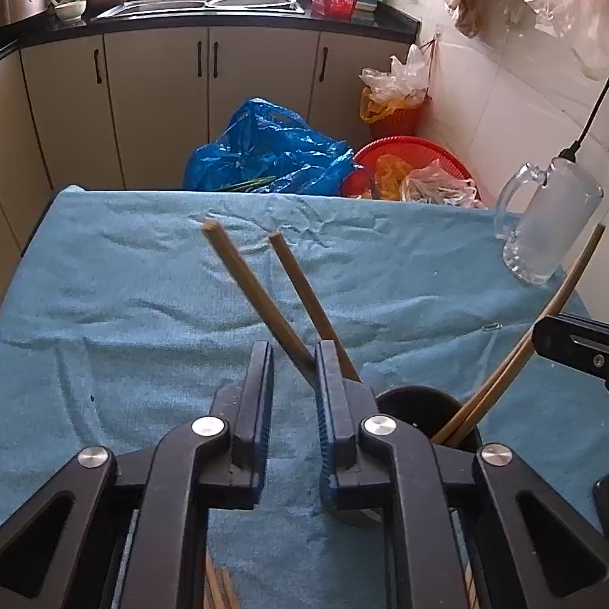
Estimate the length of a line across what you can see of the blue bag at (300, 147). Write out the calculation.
Actual span ~ 27.7 cm
Edge pixels: (207, 144), (351, 149)
Span in the image = sqrt((351 - 207)**2 + (149 - 144)**2) = 144 px
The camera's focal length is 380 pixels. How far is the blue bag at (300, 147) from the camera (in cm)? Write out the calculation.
Depth = focal length * actual span / span in the image = 380 * 27.7 / 144 = 73.1 cm
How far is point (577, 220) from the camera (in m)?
0.35
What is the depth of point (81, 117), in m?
1.19
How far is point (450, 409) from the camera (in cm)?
19.7
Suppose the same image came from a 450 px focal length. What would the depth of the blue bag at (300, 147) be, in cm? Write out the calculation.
Depth = focal length * actual span / span in the image = 450 * 27.7 / 144 = 86.6 cm
